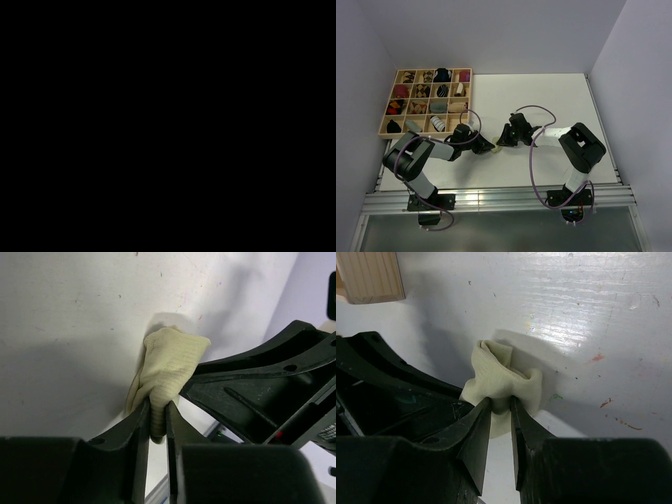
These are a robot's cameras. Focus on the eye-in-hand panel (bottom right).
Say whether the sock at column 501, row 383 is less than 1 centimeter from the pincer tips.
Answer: nope
